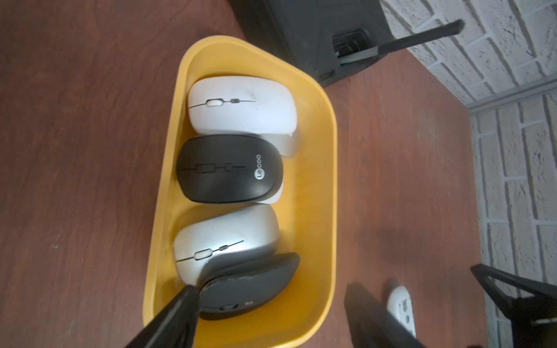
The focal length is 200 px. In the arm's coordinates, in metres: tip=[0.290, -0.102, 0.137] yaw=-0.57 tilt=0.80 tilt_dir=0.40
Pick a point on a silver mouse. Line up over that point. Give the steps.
Silver mouse: at (229, 232)
Going straight down, the gripper lands at: (220, 253)
Gap right in the image ≈ 0.008 m
Gap up in the image ≈ 0.018 m
Image right, in the arm's axes = (cos(yaw), sin(yaw)) = (cos(-0.57), sin(-0.57)) = (0.842, -0.540)
Image up, in the arm's axes = (-sin(yaw), cos(yaw)) = (0.540, 0.842)
Move = gap right × image right + gap up × image up = 0.008 × (0.842, -0.540) + 0.018 × (0.540, 0.842) = (0.016, 0.011) m
New position = tip + move = (0.290, -0.102) + (0.016, 0.011) = (0.306, -0.091) m
Length of the move = √(0.016² + 0.011²) = 0.019 m
Lined up already (within 0.02 m)? 0.019 < 0.02, so yes
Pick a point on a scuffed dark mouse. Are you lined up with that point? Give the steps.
Scuffed dark mouse: at (259, 298)
Going straight down, the gripper lands at: (220, 253)
Gap right in the image ≈ 0.034 m
Gap up in the image ≈ -0.039 m
Image right, in the arm's axes = (cos(yaw), sin(yaw)) = (cos(-0.57), sin(-0.57)) = (0.842, -0.540)
Image up, in the arm's axes = (-sin(yaw), cos(yaw)) = (0.540, 0.842)
Move = gap right × image right + gap up × image up = 0.034 × (0.842, -0.540) + (-0.039) × (0.540, 0.842) = (0.008, -0.051) m
New position = tip + move = (0.290, -0.102) + (0.008, -0.051) = (0.298, -0.153) m
Length of the move = √(0.008² + (-0.051)²) = 0.052 m
Lined up (within 0.02 m)? 0.052 ≥ 0.02, so no
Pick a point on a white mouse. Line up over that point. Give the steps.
White mouse: at (241, 105)
Going straight down, the gripper lands at: (220, 253)
Gap right in the image ≈ 0.007 m
Gap up in the image ≈ 0.127 m
Image right, in the arm's axes = (cos(yaw), sin(yaw)) = (cos(-0.57), sin(-0.57)) = (0.842, -0.540)
Image up, in the arm's axes = (-sin(yaw), cos(yaw)) = (0.540, 0.842)
Move = gap right × image right + gap up × image up = 0.007 × (0.842, -0.540) + 0.127 × (0.540, 0.842) = (0.074, 0.103) m
New position = tip + move = (0.290, -0.102) + (0.074, 0.103) = (0.364, 0.001) m
Length of the move = √(0.074² + 0.103²) = 0.127 m
Lined up already (within 0.02 m)? 0.127 ≥ 0.02, so no
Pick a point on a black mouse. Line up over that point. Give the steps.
Black mouse: at (229, 168)
Going straight down, the gripper lands at: (220, 253)
Gap right in the image ≈ -0.004 m
Gap up in the image ≈ 0.069 m
Image right, in the arm's axes = (cos(yaw), sin(yaw)) = (cos(-0.57), sin(-0.57)) = (0.842, -0.540)
Image up, in the arm's axes = (-sin(yaw), cos(yaw)) = (0.540, 0.842)
Move = gap right × image right + gap up × image up = -0.004 × (0.842, -0.540) + 0.069 × (0.540, 0.842) = (0.034, 0.060) m
New position = tip + move = (0.290, -0.102) + (0.034, 0.060) = (0.324, -0.042) m
Length of the move = √(0.034² + 0.060²) = 0.069 m
Lined up already (within 0.02 m)? 0.069 ≥ 0.02, so no
